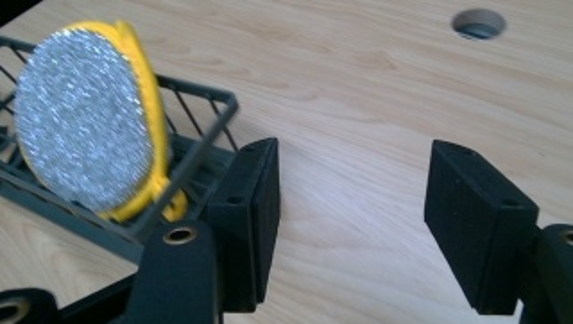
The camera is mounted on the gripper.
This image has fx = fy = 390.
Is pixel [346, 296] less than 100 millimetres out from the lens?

No

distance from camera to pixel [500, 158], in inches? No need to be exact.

Somewhere near 11 inches.

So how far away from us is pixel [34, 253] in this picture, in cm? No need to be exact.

It's about 31 centimetres away.

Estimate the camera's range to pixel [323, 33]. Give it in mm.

Its depth is about 397 millimetres.

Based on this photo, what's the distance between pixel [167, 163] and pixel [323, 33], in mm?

Roughly 241 millimetres.

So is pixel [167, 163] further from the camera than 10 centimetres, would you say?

Yes

